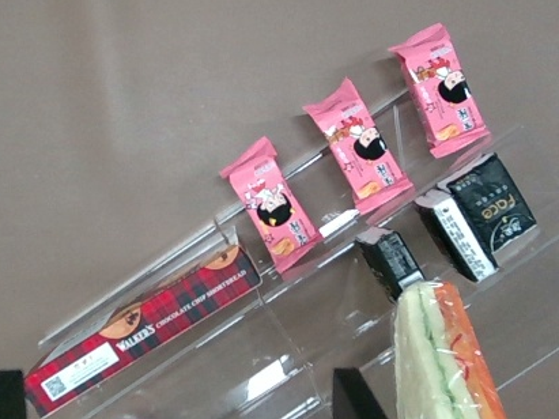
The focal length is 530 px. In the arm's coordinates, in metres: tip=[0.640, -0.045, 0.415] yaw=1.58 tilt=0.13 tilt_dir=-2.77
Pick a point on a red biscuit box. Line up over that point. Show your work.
Red biscuit box: pixel (144, 331)
Where the gripper would land: (224, 249)
Offset right in the picture ≈ -0.073 m
Offset up in the picture ≈ -0.071 m
Picture right, in the arm's axes = (cos(yaw), sin(yaw)) = (cos(1.58), sin(1.58)) = (-0.009, 1.000)
Picture up, in the arm's axes = (-sin(yaw), cos(yaw)) = (-1.000, -0.009)
Move = offset right * picture right + offset up * picture up = -0.073 * (-0.009, 1.000) + (-0.071) * (-1.000, -0.009) = (0.072, -0.072) m
Goal = tip + move = (0.640, -0.045) + (0.072, -0.072) = (0.712, -0.117) m
Distance to move = sqrt(0.072^2 + (-0.072)^2) = 0.102 m
Lined up before moving (within 0.02 m)? 0.102 >= 0.02, so no
